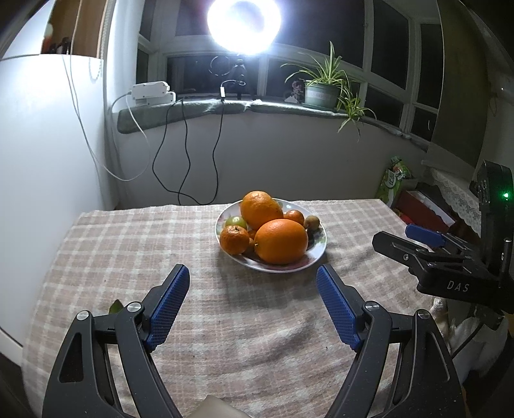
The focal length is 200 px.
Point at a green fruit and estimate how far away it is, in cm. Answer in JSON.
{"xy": [234, 219], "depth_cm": 30.0}
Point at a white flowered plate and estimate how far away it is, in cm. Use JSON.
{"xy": [316, 247], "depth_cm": 29.1}
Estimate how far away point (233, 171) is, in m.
0.68
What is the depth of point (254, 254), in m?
0.29
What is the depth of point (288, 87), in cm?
116.4
